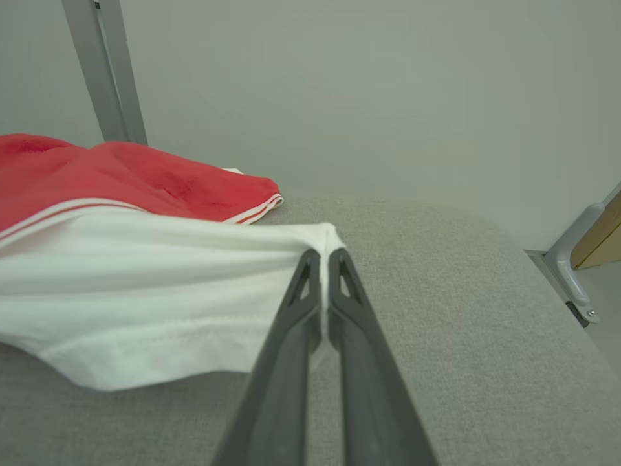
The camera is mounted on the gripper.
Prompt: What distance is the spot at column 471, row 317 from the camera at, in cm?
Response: Somewhere near 24.8 cm.

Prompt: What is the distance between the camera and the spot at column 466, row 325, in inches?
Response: 9.5 in, roughly.

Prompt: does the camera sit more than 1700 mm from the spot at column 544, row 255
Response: nope

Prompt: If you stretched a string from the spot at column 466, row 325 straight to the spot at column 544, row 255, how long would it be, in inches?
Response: Roughly 30.1 in.

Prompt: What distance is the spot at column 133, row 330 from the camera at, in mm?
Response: 128 mm.

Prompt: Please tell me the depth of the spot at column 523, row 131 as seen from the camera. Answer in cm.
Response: The spot at column 523, row 131 sits about 58.4 cm away.

